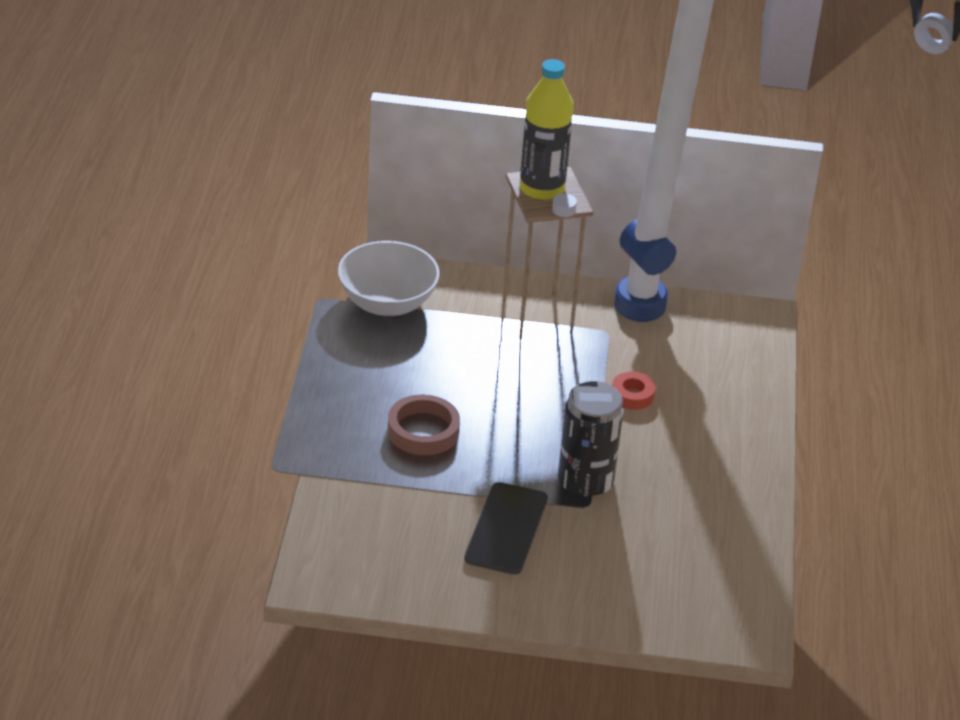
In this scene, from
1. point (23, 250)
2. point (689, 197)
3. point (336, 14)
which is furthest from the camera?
point (336, 14)

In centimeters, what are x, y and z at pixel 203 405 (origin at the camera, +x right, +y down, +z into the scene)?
(-52.7, 8.7, 425.6)

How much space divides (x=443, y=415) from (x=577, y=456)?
0.237 m

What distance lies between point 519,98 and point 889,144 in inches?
33.58

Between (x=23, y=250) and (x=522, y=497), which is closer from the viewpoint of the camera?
(x=522, y=497)

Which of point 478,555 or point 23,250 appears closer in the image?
point 478,555

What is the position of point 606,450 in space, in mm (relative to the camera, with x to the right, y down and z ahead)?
(166, 119, 2934)

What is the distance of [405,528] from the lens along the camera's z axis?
9.584 ft

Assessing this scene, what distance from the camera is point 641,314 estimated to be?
128.88 inches

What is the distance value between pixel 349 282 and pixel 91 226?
1535 mm

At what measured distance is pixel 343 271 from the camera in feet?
10.731

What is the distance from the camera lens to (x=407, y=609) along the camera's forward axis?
2808 millimetres

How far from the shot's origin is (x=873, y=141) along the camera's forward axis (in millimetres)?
5099

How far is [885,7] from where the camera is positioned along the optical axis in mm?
5573

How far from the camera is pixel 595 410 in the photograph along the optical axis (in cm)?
290.0

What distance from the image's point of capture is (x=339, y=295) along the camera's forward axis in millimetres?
4543

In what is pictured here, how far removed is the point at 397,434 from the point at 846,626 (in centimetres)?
121.0
